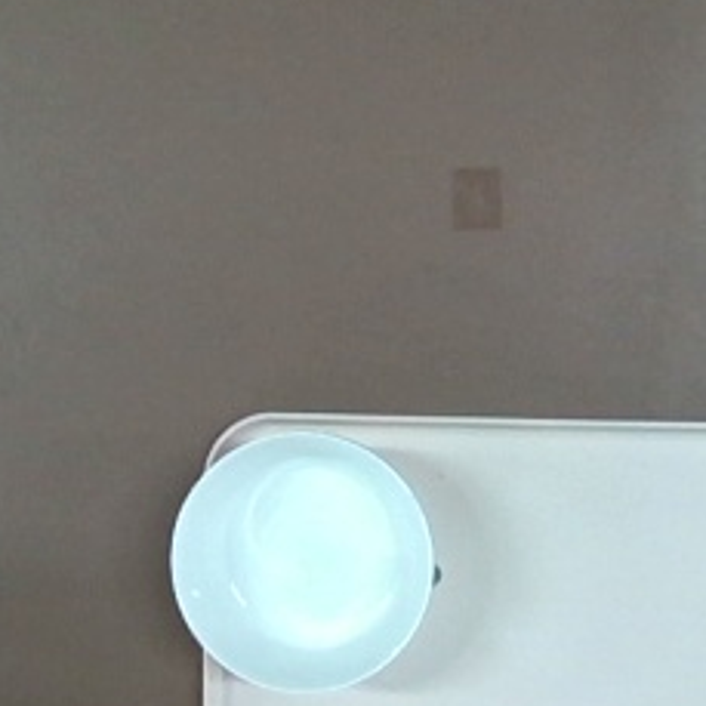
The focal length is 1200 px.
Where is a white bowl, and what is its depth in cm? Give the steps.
Location: (300, 537)
Edge pixels: (174, 561), (433, 561)
Size in the image = 433 − 174 = 259 px
Real size ≈ 12.0 cm
Distance from the camera = focal length × real size ÷ size in the image = 1200 × 12.0 ÷ 259 = 55.6 cm
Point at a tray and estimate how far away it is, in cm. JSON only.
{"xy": [602, 698], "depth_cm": 60.0}
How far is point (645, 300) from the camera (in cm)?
58.2
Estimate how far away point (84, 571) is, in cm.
60.3
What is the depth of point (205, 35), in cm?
57.6
